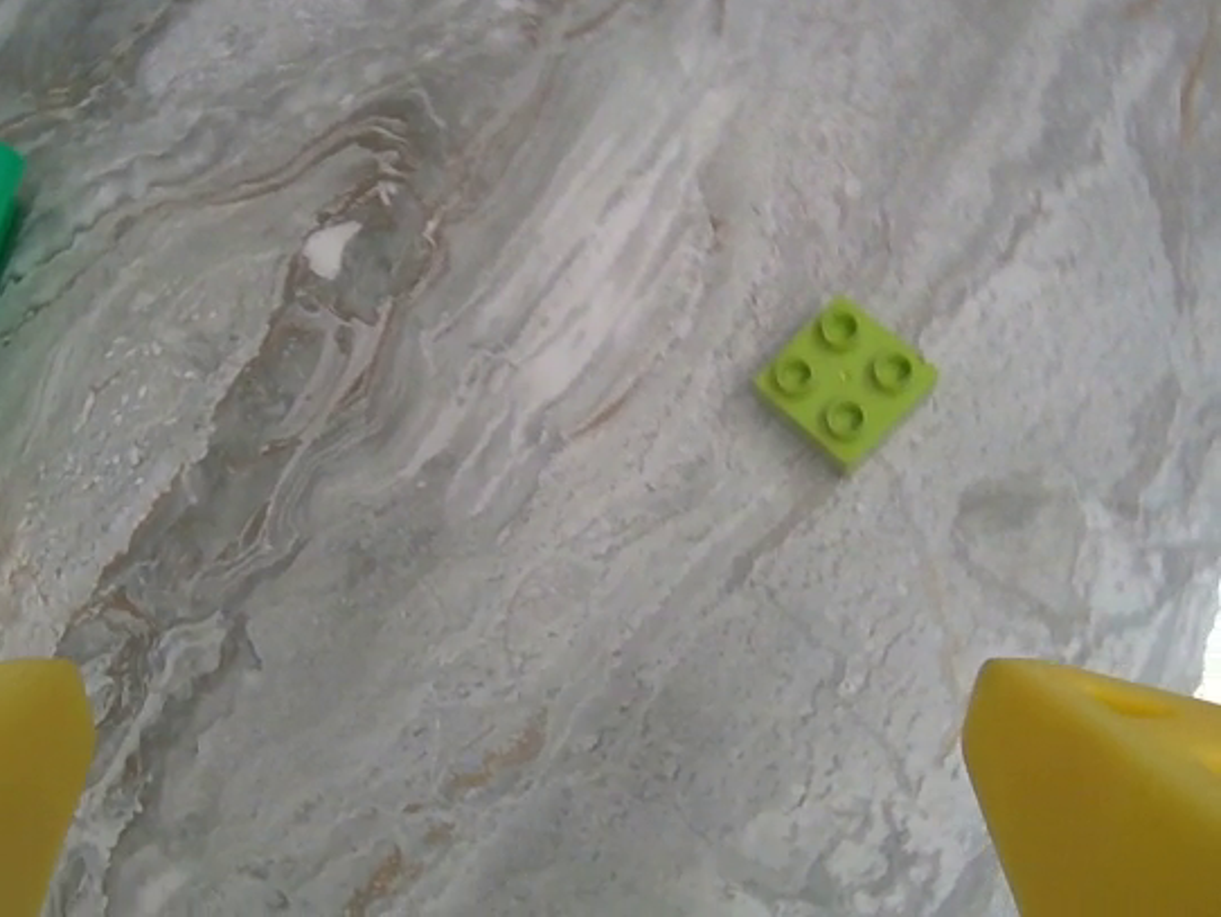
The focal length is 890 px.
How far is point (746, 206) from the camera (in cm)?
25.7
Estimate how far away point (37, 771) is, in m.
0.085
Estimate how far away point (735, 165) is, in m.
0.261
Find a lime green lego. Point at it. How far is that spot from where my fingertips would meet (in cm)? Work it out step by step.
Where the fingertips would meet: at (523, 710), depth ≈ 9.3 cm
Lime green lego: at (848, 381), depth ≈ 21.6 cm
Forward = object depth − fingertip depth = 21.6 − 9.3 = 12.3 cm
Right of the fingertips ≈ 8.1 cm
Down from the fingertips ≈ -3.4 cm
Straight-line distance = √(forward² + right² + down²) = √(12.3² + 8.1² + (-3.4)²) = 15.1 cm
